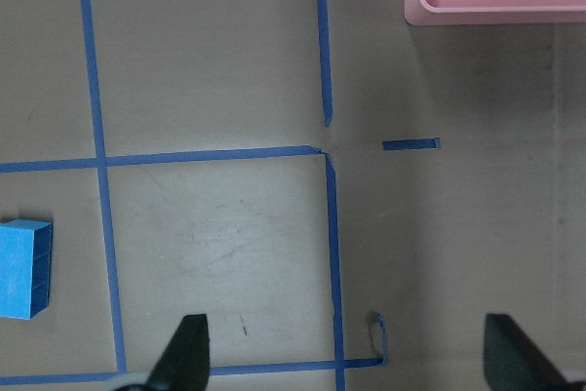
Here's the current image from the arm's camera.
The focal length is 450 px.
You're trying to reach the blue brick at (24, 269). Move left or right?
A) right
B) left
B) left
